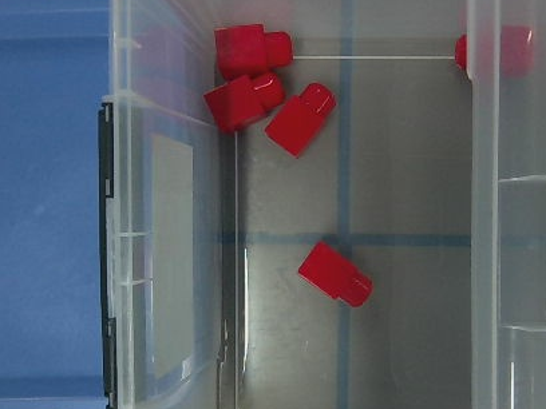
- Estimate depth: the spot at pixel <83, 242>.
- 533 mm
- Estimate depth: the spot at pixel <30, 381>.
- 534 mm
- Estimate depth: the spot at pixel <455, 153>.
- 504 mm
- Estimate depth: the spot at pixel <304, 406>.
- 514 mm
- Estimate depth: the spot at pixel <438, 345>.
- 504 mm
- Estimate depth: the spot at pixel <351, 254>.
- 512 mm
